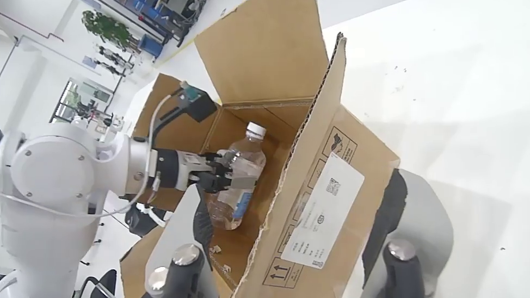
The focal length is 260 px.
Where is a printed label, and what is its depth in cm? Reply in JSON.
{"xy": [310, 243], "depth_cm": 29.7}
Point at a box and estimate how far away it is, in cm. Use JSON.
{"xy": [272, 74], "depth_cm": 33.1}
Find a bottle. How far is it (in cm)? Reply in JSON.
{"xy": [221, 203], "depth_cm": 42.0}
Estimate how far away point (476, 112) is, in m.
0.320
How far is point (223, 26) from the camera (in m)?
0.352
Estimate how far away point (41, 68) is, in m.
5.567
